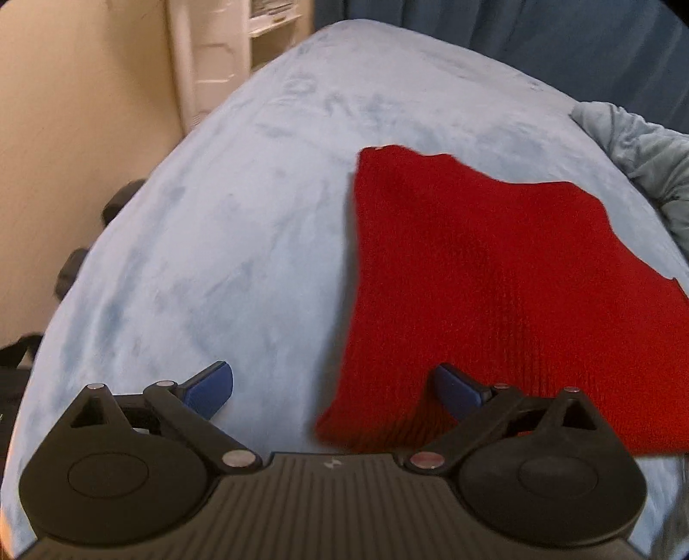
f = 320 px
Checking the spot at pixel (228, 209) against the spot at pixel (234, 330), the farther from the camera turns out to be the spot at pixel (228, 209).
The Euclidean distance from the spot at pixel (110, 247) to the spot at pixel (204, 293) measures one hundred five millimetres.
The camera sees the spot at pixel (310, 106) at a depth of three hundred seventy-six millimetres.
